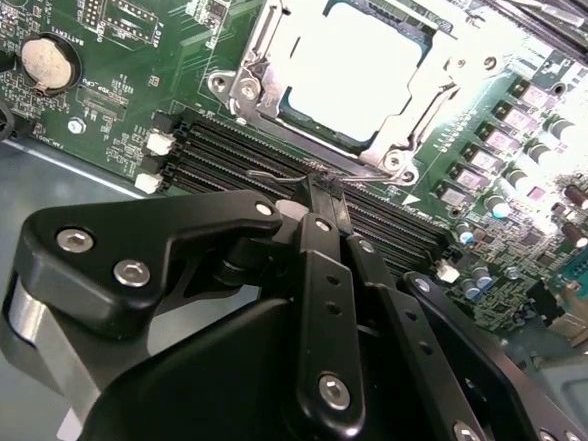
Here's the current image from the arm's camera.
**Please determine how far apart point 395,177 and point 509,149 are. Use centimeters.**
5.1 cm

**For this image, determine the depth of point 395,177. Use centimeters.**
18.0 cm

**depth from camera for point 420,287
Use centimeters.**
11.7 cm

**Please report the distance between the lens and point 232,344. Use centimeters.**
7.2 cm

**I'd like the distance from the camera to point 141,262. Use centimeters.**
7.4 cm

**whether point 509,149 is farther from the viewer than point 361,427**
yes

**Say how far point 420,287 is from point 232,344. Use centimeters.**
6.6 cm

